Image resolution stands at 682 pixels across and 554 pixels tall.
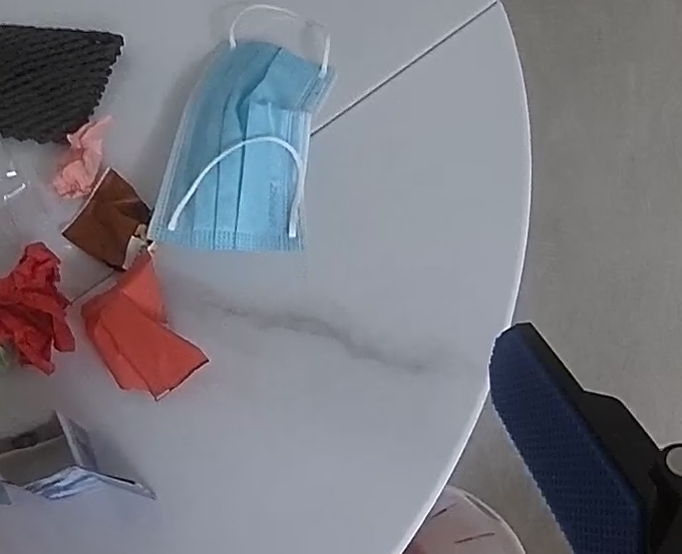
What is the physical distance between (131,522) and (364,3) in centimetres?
38.7

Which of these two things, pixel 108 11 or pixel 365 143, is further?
pixel 108 11

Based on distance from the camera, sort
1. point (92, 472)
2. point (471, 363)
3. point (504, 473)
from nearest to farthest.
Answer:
point (92, 472) → point (471, 363) → point (504, 473)

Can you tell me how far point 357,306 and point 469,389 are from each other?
0.257 ft

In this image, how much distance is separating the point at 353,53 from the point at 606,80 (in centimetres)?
120.3

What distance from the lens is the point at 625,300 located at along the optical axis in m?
1.166

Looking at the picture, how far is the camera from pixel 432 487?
1.015ft

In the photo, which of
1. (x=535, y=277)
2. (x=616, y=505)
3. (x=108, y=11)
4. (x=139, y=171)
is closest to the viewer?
(x=616, y=505)

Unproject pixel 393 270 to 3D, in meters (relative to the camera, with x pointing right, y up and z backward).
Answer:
(0.030, 0.003, -0.355)

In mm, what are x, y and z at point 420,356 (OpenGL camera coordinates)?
(44, -44, -336)

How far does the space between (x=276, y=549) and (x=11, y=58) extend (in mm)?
373

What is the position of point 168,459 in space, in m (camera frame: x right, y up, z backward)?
(-0.086, -0.098, -0.307)

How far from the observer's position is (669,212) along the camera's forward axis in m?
1.245

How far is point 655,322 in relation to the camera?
1.149 meters

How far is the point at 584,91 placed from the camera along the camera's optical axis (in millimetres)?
1360

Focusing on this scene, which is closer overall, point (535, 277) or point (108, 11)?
point (108, 11)

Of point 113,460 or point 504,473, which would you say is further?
point 504,473

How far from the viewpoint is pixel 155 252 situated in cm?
35.1

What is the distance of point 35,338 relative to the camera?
0.979 ft

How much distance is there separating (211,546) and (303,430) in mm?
78

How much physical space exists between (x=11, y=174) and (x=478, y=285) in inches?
12.05

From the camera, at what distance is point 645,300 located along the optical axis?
116.5 cm

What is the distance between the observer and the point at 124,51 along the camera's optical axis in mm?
411
